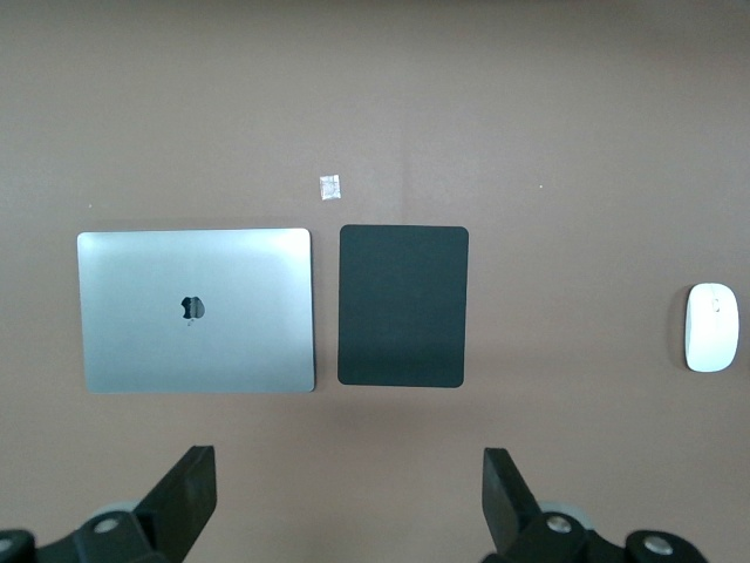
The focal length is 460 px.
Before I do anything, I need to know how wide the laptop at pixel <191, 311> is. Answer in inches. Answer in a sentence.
The breadth of the laptop at pixel <191, 311> is about 8.3 in.
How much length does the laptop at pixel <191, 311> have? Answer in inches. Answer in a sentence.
The overall length of the laptop at pixel <191, 311> works out to 12.0 in.
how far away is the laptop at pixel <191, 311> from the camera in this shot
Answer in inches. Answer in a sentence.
The range from the camera to the laptop at pixel <191, 311> is 22.9 in.
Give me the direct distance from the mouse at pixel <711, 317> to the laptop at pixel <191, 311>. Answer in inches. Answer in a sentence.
The actual distance between the mouse at pixel <711, 317> and the laptop at pixel <191, 311> is close to 25.7 in.
